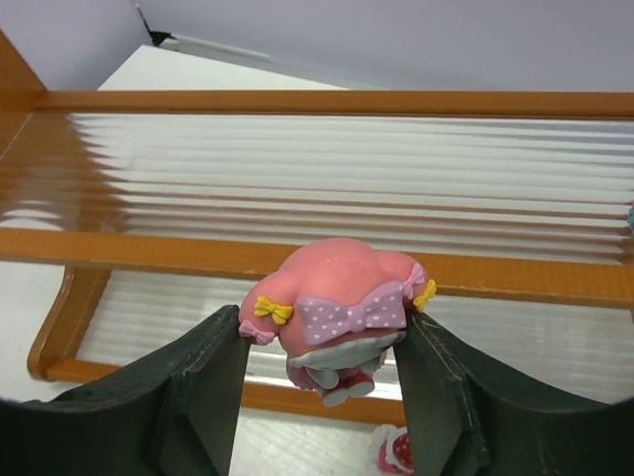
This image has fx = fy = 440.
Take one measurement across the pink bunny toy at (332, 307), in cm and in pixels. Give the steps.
Physical span ≈ 3.9 cm
Edge pixels: (276, 270), (390, 346)
Span in pixels = √((390 - 276)² + (346 - 270)²) = 137 px
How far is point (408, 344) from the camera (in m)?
0.13
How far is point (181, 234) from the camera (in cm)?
25.0
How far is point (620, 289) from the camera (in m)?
0.20
